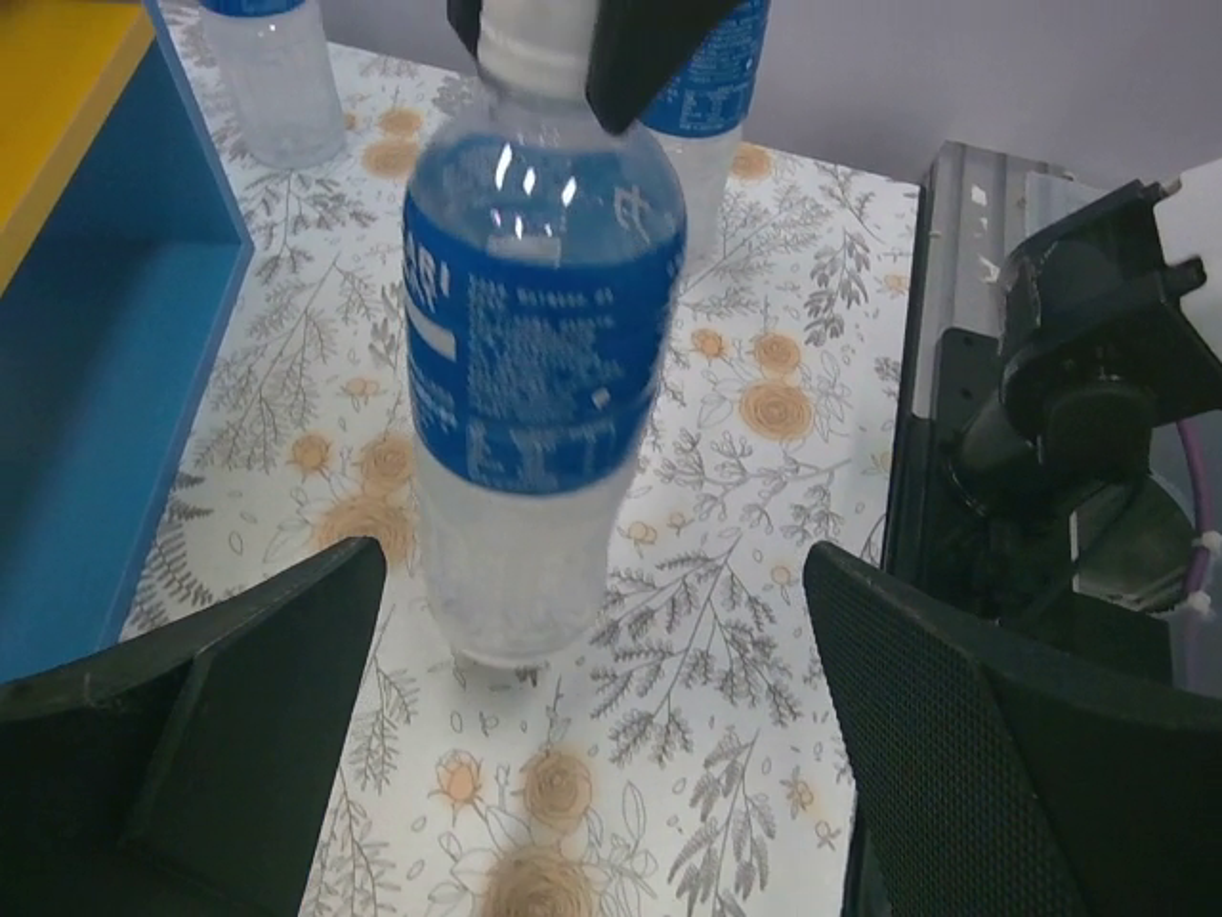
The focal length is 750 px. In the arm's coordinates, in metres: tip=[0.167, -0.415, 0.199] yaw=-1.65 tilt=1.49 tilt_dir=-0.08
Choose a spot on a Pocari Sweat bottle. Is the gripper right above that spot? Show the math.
Pocari Sweat bottle: at (545, 228)
Going straight down, the gripper lands at: (557, 771)
Gap right in the image ~ -0.012 m
Gap up in the image ~ 0.048 m
Image right, in the arm's axes = (cos(yaw), sin(yaw)) = (cos(-1.65), sin(-1.65)) = (-0.079, -0.997)
Image up, in the arm's axes = (-sin(yaw), cos(yaw)) = (0.997, -0.079)
Move = gap right * image right + gap up * image up = -0.012 * (-0.079, -0.997) + 0.048 * (0.997, -0.079) = (0.049, 0.008) m
Target = tip + move = (0.167, -0.415) + (0.049, 0.008) = (0.216, -0.407) m
Length of the move = sqrt(0.049**2 + 0.008**2) = 0.050 m
Lined up (within 0.02 m)? 0.050 >= 0.02, so no
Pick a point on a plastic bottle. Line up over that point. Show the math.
Plastic bottle: at (270, 42)
Going straight down, the gripper lands at: (557, 771)
Gap right in the image ~ -0.180 m
Gap up in the image ~ 0.362 m
Image right, in the arm's axes = (cos(yaw), sin(yaw)) = (cos(-1.65), sin(-1.65)) = (-0.079, -0.997)
Image up, in the arm's axes = (-sin(yaw), cos(yaw)) = (0.997, -0.079)
Move = gap right * image right + gap up * image up = -0.180 * (-0.079, -0.997) + 0.362 * (0.997, -0.079) = (0.375, 0.151) m
Target = tip + move = (0.167, -0.415) + (0.375, 0.151) = (0.542, -0.264) m
Length of the move = sqrt(0.375**2 + 0.151**2) = 0.404 m
Lined up already (within 0.02 m)? 0.404 >= 0.02, so no
